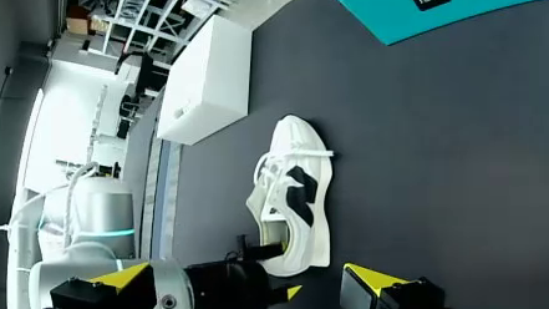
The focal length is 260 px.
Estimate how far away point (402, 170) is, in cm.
33.1
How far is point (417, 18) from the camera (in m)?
0.28
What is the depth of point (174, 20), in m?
3.73
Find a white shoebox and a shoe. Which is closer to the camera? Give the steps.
White shoebox: at (207, 91), depth: about 61.9 cm
Shoe: at (293, 177), depth: about 42.1 cm
Depths: 42.1 < 61.9
Closer to the camera: shoe
